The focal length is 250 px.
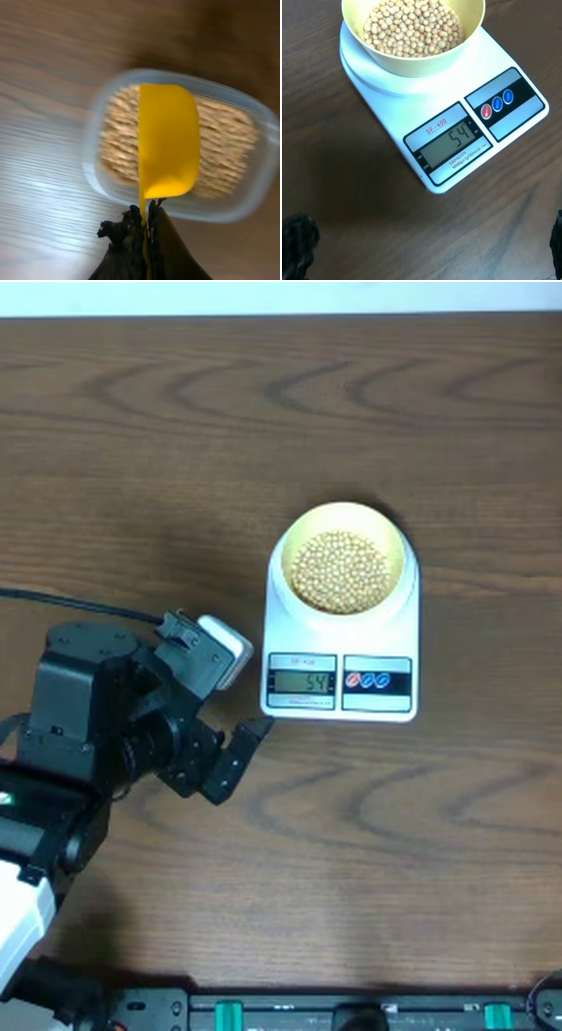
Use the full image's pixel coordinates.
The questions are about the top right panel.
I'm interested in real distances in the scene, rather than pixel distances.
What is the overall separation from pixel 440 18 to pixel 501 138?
0.13 meters

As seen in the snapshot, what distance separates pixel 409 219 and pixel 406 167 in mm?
48

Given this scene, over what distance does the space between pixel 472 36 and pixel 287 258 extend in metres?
0.19

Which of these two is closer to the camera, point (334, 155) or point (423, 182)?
point (423, 182)

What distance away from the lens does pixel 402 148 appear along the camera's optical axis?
232 mm

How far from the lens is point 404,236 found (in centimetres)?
22.5

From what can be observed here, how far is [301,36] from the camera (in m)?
0.30

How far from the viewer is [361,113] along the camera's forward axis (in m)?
0.27

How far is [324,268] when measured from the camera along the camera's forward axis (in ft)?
0.71

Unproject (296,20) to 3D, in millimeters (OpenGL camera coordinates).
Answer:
(-151, 143, -310)

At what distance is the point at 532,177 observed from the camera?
0.24 metres

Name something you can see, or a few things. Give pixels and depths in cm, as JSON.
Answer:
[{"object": "scale", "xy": [512, 117], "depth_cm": 24.6}, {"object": "bowl", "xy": [413, 61], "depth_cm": 20.2}]

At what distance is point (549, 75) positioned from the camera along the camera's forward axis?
0.28 m

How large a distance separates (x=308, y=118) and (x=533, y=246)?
0.824 ft

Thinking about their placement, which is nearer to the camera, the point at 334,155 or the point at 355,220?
the point at 355,220

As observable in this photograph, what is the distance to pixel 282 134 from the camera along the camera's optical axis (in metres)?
0.26

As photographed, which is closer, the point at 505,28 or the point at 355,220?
the point at 355,220

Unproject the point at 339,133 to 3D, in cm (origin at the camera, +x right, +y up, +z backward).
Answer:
(-8.3, 0.7, -25.9)
